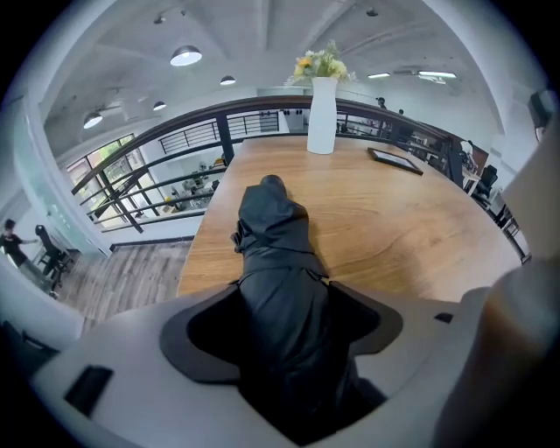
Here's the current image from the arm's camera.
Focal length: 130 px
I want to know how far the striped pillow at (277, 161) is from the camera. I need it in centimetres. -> I can't tell, because I don't see any striped pillow.
How far is pixel (234, 131) from the folded umbrella at (275, 263)? I need it in centimetres. -> It's about 688.2 cm.
